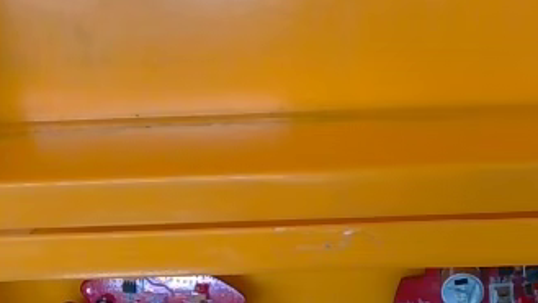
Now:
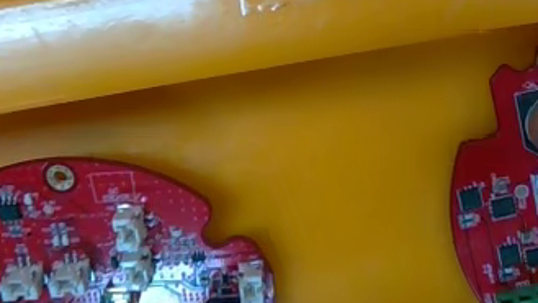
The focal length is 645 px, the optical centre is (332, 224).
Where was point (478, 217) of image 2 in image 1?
out of view
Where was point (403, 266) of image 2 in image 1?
out of view
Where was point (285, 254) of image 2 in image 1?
out of view
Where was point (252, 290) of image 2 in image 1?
out of view
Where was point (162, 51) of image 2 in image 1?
[235, 262]
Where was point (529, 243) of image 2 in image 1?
out of view
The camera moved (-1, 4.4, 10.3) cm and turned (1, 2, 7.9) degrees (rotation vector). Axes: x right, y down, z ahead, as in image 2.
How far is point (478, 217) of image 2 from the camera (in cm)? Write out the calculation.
Match in image 1: out of view, so can't triangulate
Depth by eye ≈ 16.9 cm
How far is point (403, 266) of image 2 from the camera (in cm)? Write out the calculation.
Match in image 1: out of view, so can't triangulate
Depth by eye ≈ 17.5 cm
